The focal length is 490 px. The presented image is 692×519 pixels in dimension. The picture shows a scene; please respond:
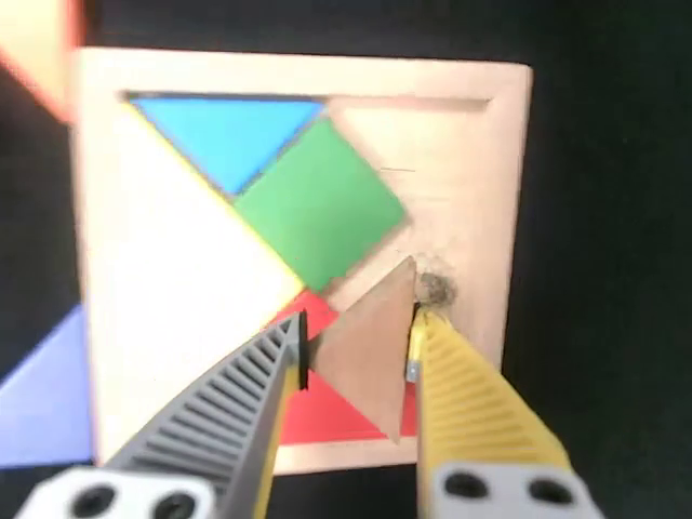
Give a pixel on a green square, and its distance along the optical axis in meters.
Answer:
[319,215], 0.137 meters

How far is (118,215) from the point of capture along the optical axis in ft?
0.435

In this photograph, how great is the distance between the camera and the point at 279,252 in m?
0.138

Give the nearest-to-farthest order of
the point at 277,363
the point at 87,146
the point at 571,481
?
the point at 571,481 → the point at 277,363 → the point at 87,146

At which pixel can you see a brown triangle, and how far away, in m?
(368,357), 0.118 m

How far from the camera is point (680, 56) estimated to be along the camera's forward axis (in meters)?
0.150

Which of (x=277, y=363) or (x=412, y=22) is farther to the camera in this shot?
(x=412, y=22)

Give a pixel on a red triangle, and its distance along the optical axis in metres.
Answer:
(319, 411), 0.151 metres

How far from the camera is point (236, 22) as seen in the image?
13.3 cm

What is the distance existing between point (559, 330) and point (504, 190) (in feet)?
0.170

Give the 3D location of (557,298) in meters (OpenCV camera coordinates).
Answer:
(0.072, 0.015, 0.160)

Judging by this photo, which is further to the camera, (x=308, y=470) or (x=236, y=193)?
(x=308, y=470)

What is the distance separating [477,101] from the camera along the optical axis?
0.144 meters

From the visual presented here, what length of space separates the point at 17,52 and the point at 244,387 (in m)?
0.102

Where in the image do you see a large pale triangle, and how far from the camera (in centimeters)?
(163, 281), 13.6 centimeters

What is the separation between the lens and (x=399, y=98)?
0.462 ft

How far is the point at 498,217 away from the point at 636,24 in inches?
2.77

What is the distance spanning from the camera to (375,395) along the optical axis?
4.74 inches

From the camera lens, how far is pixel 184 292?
0.451 feet

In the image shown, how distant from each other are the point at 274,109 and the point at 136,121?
0.036 m

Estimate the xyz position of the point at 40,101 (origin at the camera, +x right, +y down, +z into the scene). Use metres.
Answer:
(-0.078, -0.040, 0.131)

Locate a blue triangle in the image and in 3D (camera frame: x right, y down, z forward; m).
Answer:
(226, 135), at (-0.029, -0.031, 0.132)
